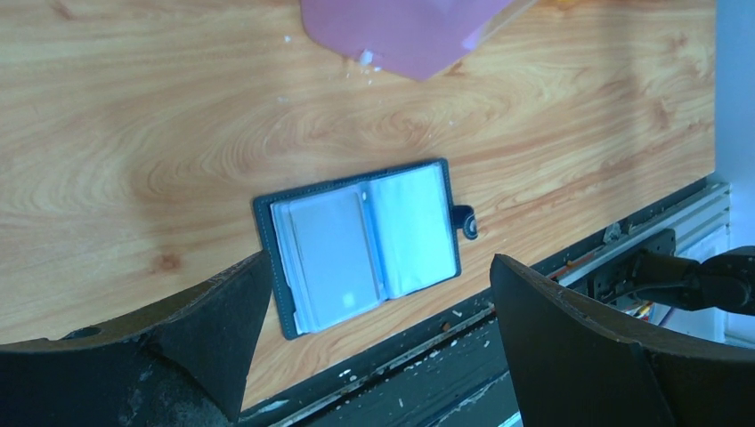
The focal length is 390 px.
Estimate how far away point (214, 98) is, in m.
0.23
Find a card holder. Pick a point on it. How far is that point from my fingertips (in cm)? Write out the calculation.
Where the fingertips would meet: pixel (380, 262), depth ~ 14.9 cm
Card holder: pixel (357, 231), depth ~ 27.9 cm
Ahead = object depth - fingertip depth = 27.9 - 14.9 = 13.0 cm
Right of the fingertips ~ -1.8 cm
Down from the fingertips ~ -0.7 cm
Distance = sqrt(ahead**2 + right**2 + down**2) = sqrt(13.0**2 + (-1.8)**2 + (-0.7)**2) = 13.1 cm
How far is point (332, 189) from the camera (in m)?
0.27
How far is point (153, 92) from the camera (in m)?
0.22
